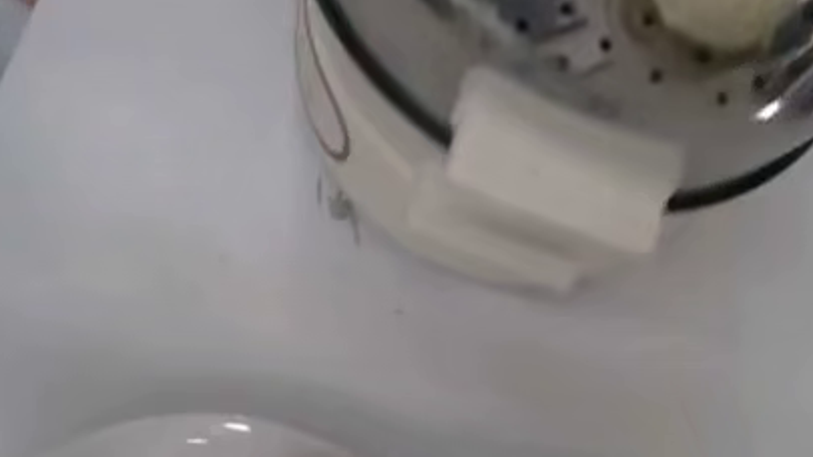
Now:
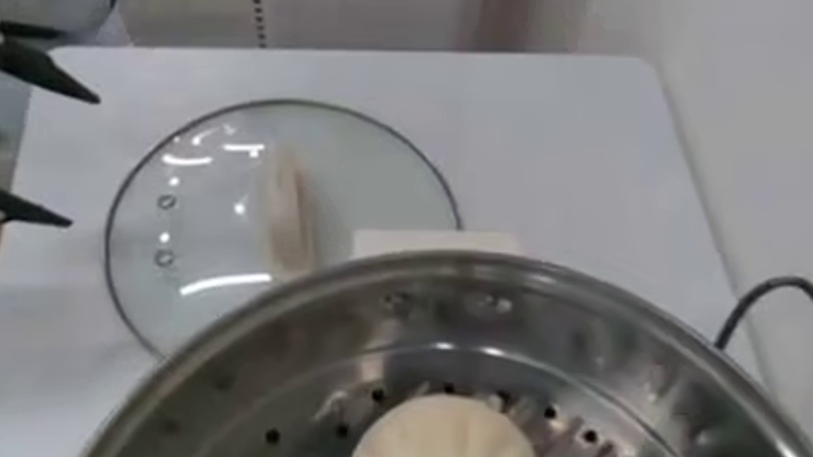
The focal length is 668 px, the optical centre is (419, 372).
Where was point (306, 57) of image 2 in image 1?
out of view
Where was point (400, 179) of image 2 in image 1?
out of view
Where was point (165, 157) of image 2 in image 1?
out of view
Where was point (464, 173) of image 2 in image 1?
out of view
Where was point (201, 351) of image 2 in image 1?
out of view
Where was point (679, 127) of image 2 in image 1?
out of view
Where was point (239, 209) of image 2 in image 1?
out of view
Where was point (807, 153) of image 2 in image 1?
out of view
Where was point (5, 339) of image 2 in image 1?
out of view
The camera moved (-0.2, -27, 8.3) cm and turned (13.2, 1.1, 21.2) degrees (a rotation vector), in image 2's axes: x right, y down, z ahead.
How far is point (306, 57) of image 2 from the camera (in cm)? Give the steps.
Match in image 1: out of view, so can't triangulate
Estimated depth ~ 62.3 cm
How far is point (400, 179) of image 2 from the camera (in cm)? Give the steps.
Match in image 1: out of view, so can't triangulate
Estimated depth ~ 55.9 cm
